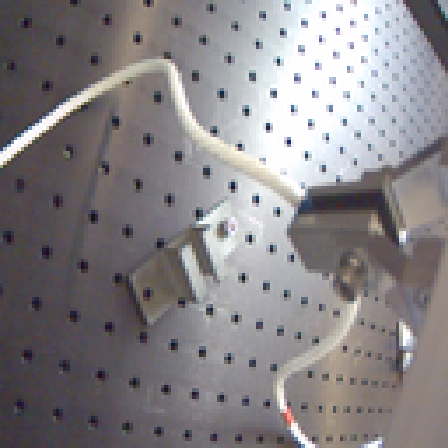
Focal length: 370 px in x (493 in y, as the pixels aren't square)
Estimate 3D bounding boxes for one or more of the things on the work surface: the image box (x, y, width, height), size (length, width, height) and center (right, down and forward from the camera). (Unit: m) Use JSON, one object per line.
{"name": "metal bracket", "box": [130, 203, 108, 123], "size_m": [0.087, 0.037, 0.029], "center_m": [-0.017, 0.021, 0.251]}

